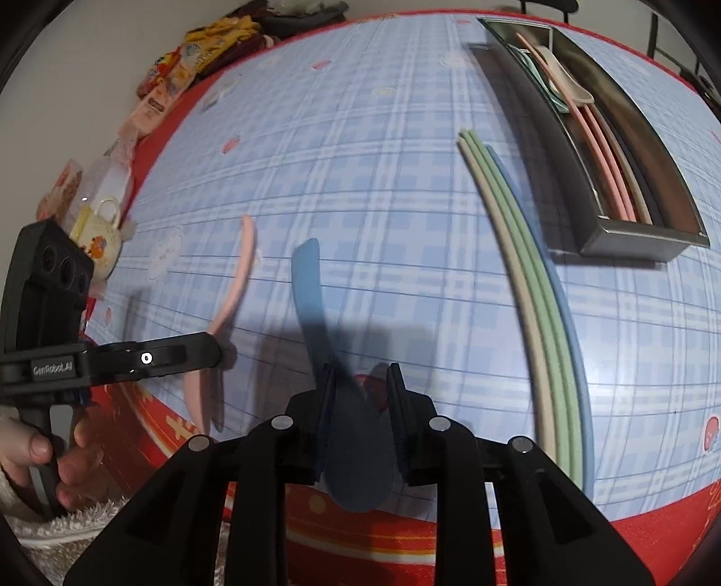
In this image, the spot at (292,132) is behind the blue spoon seen at (316,307) by roughly 6.2 cm.
When the spot at (293,429) and the spot at (188,195) are compared by camera distance, the farther is the spot at (188,195).
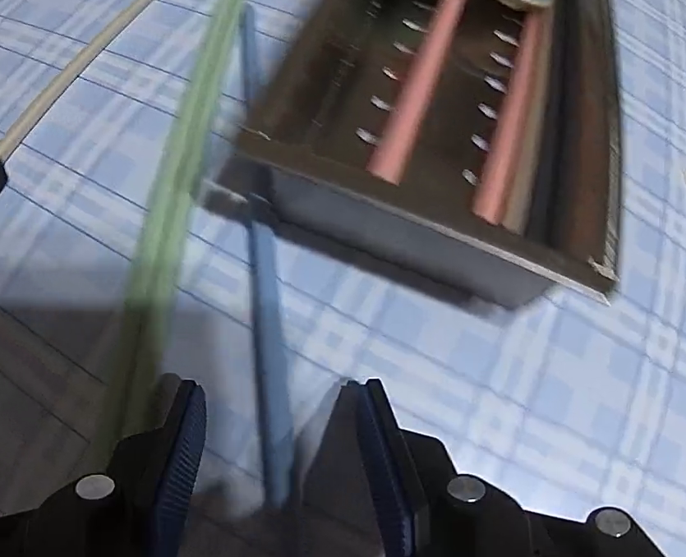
In this image, the spot at (449,286) is behind the spot at (229,443) by roughly 2.3 cm.
When the blue chopstick seen at (260,252) and the spot at (392,94) are compared by camera distance, the farther is the spot at (392,94).
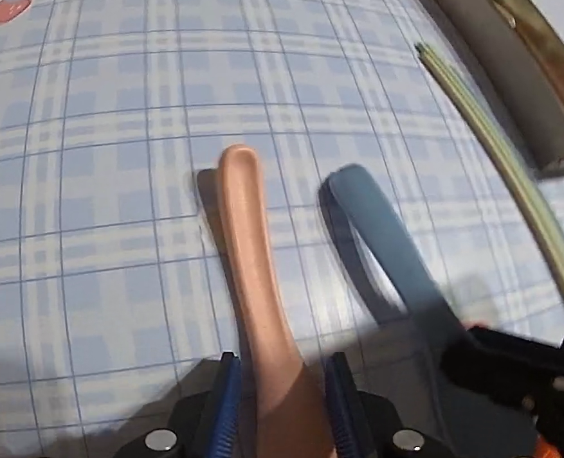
In this image, the spot at (336,279) is behind the pink spoon seen at (264,321) by roughly 2.1 cm.
When the spot at (478,426) and the spot at (545,416) are compared by camera distance, the farther is the spot at (478,426).
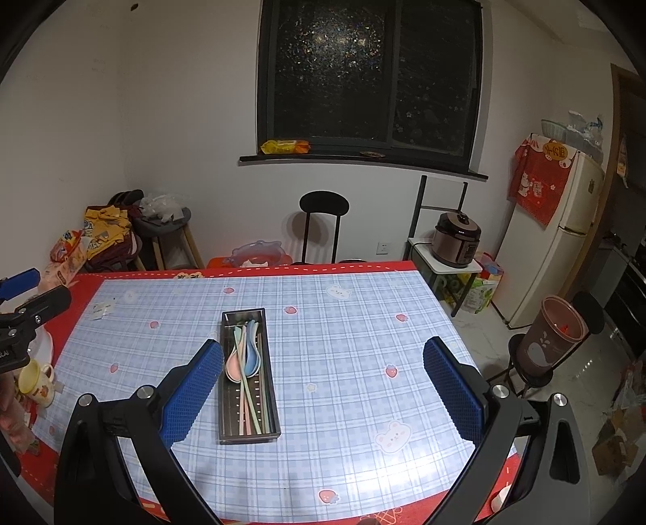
In this image, the spot at (185,150) is behind the spot at (282,333) by roughly 55.2 cm.
When the spot at (269,298) and the spot at (265,224) are compared by camera distance, the farther is the spot at (265,224).
